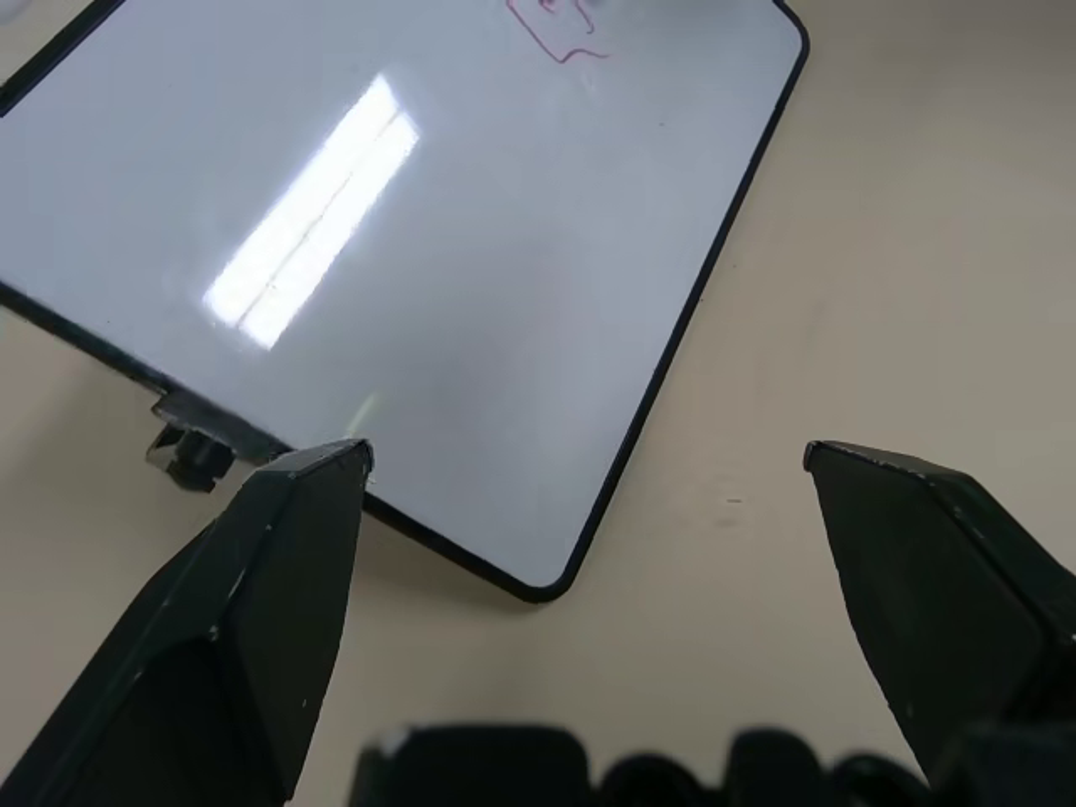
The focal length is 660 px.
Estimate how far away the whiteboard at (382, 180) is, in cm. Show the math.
Physical span ≈ 18.1 cm
Endpoints: (79, 46), (680, 313)
Span in pixels = √((680 - 79)² + (313 - 46)²) = 658 px
Distance = focal length × physical span / span in pixels = 660 × 18.1 / 658 = 18.2 cm
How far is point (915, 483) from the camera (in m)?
0.07
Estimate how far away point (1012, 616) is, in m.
0.06
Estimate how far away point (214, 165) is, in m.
0.16
